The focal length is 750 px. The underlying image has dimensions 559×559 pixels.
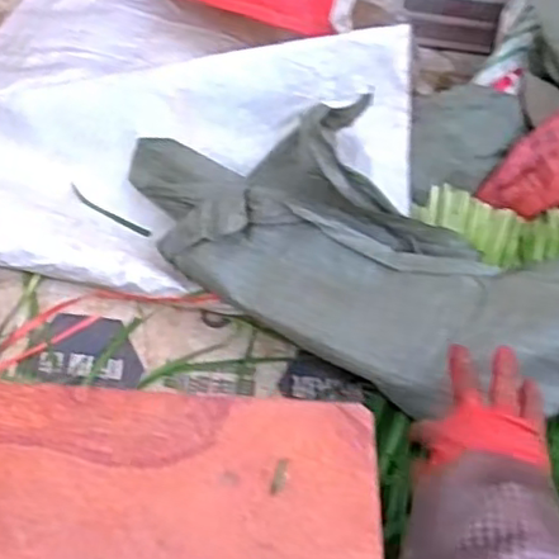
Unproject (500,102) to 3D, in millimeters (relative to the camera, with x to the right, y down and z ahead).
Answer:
(267, -217, 944)

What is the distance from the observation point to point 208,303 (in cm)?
84.2

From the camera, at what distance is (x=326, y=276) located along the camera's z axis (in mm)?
761

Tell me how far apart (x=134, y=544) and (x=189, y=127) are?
57.9 cm

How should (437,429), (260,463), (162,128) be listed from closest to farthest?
(260,463)
(437,429)
(162,128)

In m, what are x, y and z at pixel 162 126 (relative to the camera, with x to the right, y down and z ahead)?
(-0.139, -0.181, 0.876)

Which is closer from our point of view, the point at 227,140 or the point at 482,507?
the point at 482,507

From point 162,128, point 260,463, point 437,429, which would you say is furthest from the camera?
point 162,128

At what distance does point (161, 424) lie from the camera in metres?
0.434

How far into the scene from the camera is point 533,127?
0.922 meters

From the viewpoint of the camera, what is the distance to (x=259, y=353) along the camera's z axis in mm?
846

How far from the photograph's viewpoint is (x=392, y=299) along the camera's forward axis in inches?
28.28

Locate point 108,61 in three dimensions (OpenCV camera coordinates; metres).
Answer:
(-0.229, -0.291, 0.982)

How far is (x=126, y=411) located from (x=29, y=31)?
776 millimetres

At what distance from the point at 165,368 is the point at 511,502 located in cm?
44.3

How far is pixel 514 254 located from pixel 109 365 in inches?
18.59

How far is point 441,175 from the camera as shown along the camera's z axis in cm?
93.7

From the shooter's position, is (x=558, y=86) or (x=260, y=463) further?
(x=558, y=86)

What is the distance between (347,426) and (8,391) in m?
0.202

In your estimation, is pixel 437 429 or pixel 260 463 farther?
pixel 437 429

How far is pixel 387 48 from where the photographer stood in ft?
2.735

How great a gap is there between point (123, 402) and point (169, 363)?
389mm

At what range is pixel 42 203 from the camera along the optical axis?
0.878m
